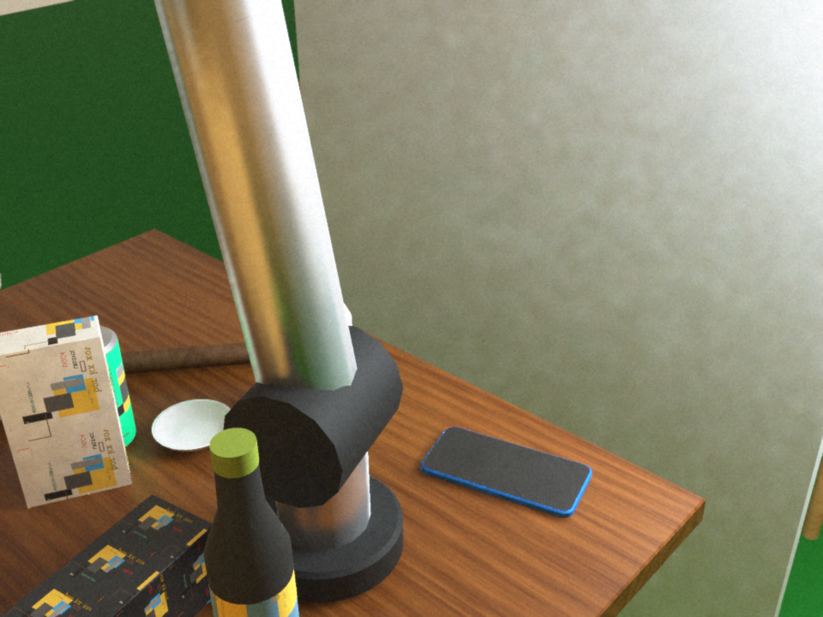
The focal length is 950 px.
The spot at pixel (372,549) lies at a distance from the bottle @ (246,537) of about 0.192 metres.
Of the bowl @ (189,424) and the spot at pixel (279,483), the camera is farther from the bowl @ (189,424).
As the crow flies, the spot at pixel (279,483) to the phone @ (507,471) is 0.263 metres.
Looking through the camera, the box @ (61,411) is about 0.854 metres away.
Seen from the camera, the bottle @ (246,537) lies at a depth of 0.626 metres.
